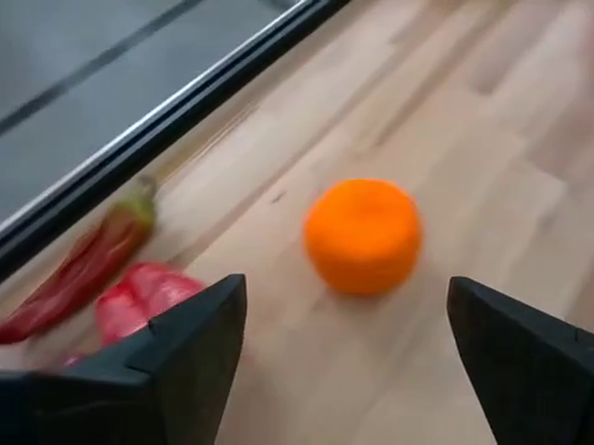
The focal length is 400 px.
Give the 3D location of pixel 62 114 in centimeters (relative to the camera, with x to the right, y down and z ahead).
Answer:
(-90.7, -42.0, 159.6)

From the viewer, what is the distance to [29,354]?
27.1 cm

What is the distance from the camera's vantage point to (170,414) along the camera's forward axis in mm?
63

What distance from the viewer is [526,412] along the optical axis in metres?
0.072

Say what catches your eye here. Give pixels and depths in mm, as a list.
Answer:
- red pepper [142, 297]: 246 mm
- long red chili [77, 275]: 276 mm

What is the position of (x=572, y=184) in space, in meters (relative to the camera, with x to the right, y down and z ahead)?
(0.218, -0.030, 0.303)

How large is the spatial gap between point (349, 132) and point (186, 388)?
0.299m

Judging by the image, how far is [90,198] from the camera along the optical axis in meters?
0.321

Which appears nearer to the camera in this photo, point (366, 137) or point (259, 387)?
point (259, 387)

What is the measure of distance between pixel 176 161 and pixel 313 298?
164 mm

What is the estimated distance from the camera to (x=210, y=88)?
1.180 ft

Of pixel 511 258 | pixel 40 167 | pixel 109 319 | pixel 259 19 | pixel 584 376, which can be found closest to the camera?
pixel 584 376

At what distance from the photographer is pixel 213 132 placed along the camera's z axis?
0.350m

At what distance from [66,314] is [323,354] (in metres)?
0.174

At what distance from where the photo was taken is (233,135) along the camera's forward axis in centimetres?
34.7

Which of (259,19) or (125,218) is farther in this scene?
(259,19)

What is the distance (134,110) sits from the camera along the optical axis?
5.191ft

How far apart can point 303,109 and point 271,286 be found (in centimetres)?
16.5
